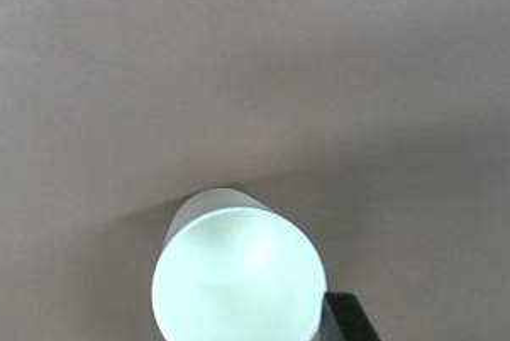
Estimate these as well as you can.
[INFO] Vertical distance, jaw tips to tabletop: 0.20 m.
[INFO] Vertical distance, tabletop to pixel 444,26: 0.00 m.
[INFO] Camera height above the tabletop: 0.36 m.
